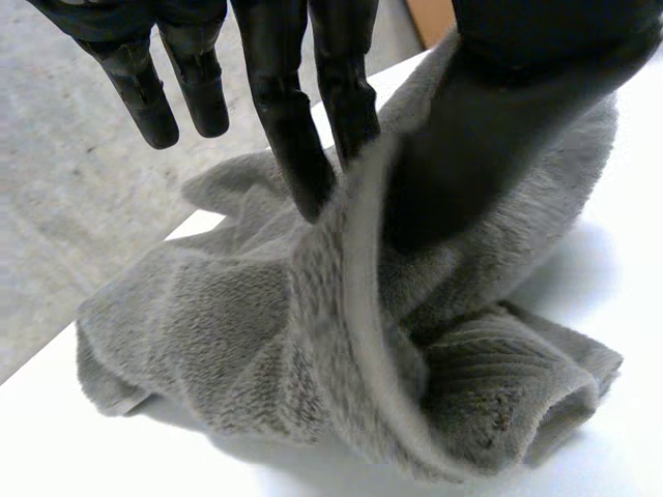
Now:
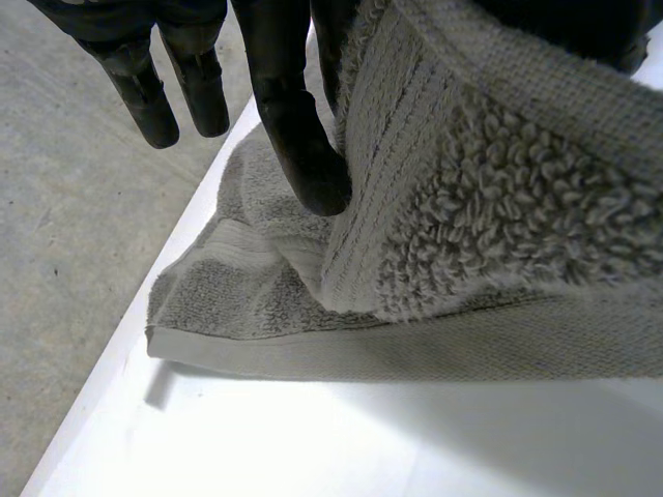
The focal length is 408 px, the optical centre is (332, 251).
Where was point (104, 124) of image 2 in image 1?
[8, 219]
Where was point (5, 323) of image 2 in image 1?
out of view
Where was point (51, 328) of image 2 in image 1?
out of view
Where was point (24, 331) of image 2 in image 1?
out of view
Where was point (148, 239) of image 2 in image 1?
[10, 352]
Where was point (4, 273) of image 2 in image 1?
out of view
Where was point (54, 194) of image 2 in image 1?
out of view
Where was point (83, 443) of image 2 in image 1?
out of view
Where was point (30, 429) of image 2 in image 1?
out of view
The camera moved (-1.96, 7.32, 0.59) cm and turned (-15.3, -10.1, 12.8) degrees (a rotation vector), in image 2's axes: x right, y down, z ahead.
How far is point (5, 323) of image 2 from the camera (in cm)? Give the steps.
In image 1: out of view, so can't triangulate
Depth ≈ 49.2 cm
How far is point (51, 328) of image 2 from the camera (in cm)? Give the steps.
In image 1: out of view, so can't triangulate
Depth ≈ 51.8 cm
